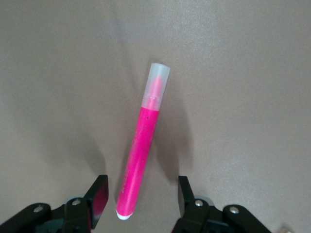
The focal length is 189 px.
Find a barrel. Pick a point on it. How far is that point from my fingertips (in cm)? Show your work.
Where the fingertips would meet: pixel (144, 185), depth ≈ 16.4 cm
Barrel: pixel (139, 155), depth ≈ 14.6 cm
Ahead = object depth − fingertip depth = 14.6 − 16.4 = -1.8 cm
Right of the fingertips ≈ -0.2 cm
Down from the fingertips ≈ -3.0 cm
Total distance = √(ahead² + right² + down²) = √((-1.8)² + (-0.2)² + (-3.0)²) = 3.5 cm
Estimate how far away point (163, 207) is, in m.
0.168
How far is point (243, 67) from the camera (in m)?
0.151
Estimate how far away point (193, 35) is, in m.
0.149
